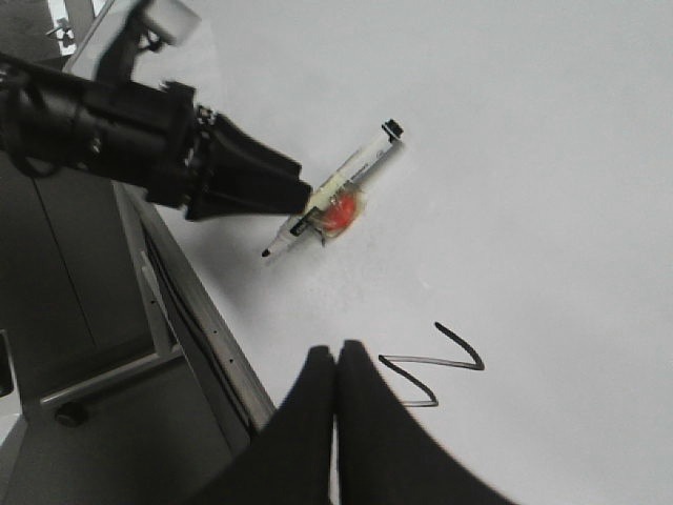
Range to the marker at <363, 161>?
35.4 cm

For this image, is the camera closer to the point at <170, 383> or not, when compared with the point at <419, 19>? Answer yes or no.
no

Report the depth value at the point at <522, 447>.
26.1 cm

Out of the point at <235, 400> and the point at <526, 440>, which one is the farther away?
the point at <235, 400>

What's the camera's distance to the point at <274, 460>?
6.9 cm

The point at <526, 440> to the marker at <363, 161>, how far?
19.7 cm

From where this photo was taken, how far away is the point at <367, 482>?
6.4 cm

I want to know how far the point at <419, 19> is from the point at <367, 482>.
36.6 cm

